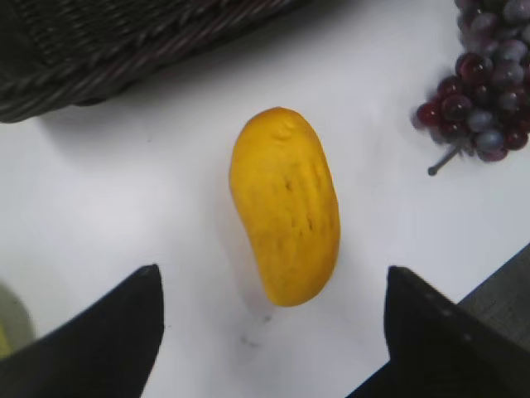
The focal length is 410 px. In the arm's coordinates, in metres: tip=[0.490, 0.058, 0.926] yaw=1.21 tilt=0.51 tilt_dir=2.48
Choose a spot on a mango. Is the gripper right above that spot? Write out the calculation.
Mango: at (284, 195)
Where the gripper would land: (230, 263)
Gap right in the picture ≈ 0.024 m
Gap up in the picture ≈ 0.041 m
Picture right, in the arm's axes = (cos(yaw), sin(yaw)) = (cos(1.21), sin(1.21)) = (0.353, 0.936)
Picture up, in the arm's axes = (-sin(yaw), cos(yaw)) = (-0.936, 0.353)
Move = gap right * picture right + gap up * picture up = 0.024 * (0.353, 0.936) + 0.041 * (-0.936, 0.353) = (-0.030, 0.037) m
Goal = tip + move = (0.490, 0.058) + (-0.030, 0.037) = (0.460, 0.095) m
Length of the move = sqrt((-0.030)^2 + 0.037^2) = 0.048 m
Lined up (within 0.02 m)? 0.048 >= 0.02, so no
